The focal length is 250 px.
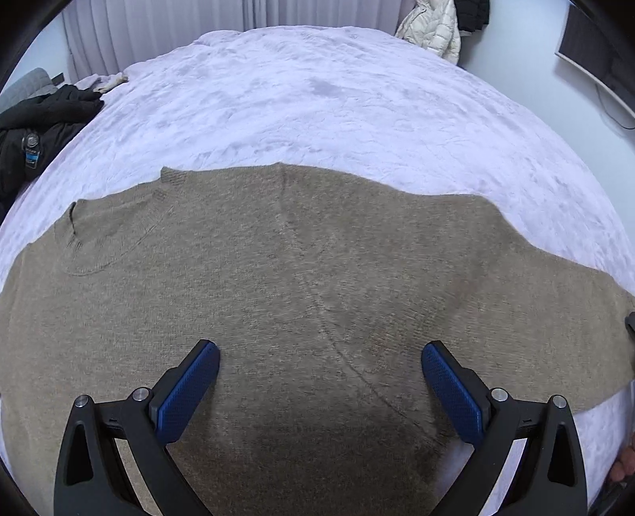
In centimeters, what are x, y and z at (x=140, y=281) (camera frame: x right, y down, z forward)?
(-11.2, 1.3, 12.6)

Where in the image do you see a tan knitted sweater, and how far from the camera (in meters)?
(302, 277), 0.127 meters

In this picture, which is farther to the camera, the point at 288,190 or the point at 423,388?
the point at 288,190

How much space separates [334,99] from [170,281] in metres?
0.244

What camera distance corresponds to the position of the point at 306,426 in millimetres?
87

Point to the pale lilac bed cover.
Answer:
(318, 98)

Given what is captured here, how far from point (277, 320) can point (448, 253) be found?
0.104 metres

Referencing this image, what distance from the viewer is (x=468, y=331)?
0.357 ft

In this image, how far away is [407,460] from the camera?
76 mm

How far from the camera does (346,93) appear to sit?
24.1cm

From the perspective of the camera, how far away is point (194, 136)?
21.1 centimetres

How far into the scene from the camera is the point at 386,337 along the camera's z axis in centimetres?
11.0

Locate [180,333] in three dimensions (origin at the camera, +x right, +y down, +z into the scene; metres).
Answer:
(-0.071, 0.038, 0.109)

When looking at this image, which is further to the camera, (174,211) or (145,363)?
(174,211)

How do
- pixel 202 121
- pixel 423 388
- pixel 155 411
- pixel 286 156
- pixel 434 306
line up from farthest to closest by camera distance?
pixel 202 121 > pixel 286 156 > pixel 434 306 > pixel 423 388 > pixel 155 411

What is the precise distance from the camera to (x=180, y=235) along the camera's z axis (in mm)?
142

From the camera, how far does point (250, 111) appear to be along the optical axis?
0.228 metres

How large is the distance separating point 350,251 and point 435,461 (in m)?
0.121

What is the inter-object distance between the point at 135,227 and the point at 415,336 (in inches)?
7.88
